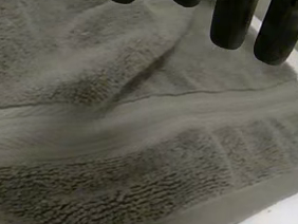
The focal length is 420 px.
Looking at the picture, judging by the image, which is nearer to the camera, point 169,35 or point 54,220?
point 54,220

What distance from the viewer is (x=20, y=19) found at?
0.261 meters

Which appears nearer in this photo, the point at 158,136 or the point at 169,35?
the point at 158,136

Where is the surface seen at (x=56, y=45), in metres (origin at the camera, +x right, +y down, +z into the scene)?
(-0.060, -0.043, 0.268)

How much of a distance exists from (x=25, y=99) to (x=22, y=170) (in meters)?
0.044

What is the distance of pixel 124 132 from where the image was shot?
240 millimetres

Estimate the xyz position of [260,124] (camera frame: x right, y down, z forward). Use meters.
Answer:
(0.091, 0.011, 0.352)

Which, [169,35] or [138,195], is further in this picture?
[169,35]

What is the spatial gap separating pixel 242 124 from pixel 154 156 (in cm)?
11.8

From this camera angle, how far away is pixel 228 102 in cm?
35.2

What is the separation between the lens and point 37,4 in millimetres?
291

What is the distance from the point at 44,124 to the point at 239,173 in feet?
0.459

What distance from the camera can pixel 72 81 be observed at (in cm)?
23.5

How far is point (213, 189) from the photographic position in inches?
9.83

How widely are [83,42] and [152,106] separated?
0.064m

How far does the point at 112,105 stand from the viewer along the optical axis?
0.831 ft

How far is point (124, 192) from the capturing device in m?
0.206
